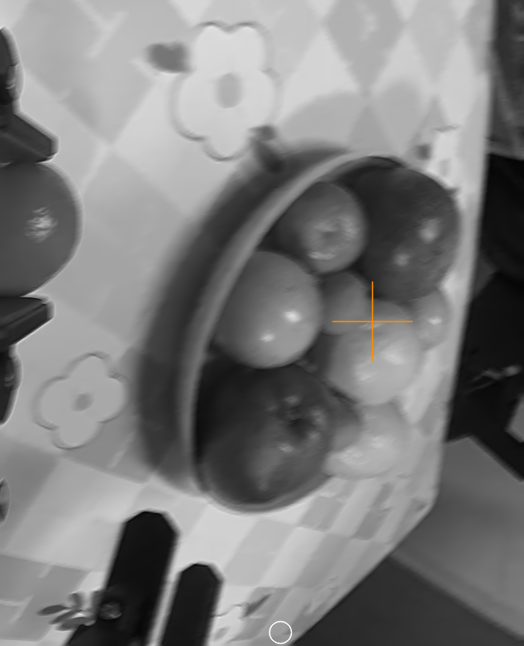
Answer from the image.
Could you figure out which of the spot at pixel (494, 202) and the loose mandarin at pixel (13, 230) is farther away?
the spot at pixel (494, 202)

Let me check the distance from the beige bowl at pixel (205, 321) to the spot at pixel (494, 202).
about 129.4 centimetres

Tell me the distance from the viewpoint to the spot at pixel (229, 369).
about 26.4 centimetres

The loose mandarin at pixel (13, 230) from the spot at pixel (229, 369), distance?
about 14.1 centimetres

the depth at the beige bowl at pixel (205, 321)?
about 22.1 centimetres

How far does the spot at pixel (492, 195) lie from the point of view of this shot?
about 134.3 centimetres

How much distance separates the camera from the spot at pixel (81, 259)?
about 20.1 centimetres

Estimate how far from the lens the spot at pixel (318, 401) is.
about 24.3 centimetres

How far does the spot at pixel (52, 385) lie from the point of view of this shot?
about 21.3 centimetres

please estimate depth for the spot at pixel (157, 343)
about 24.3 centimetres

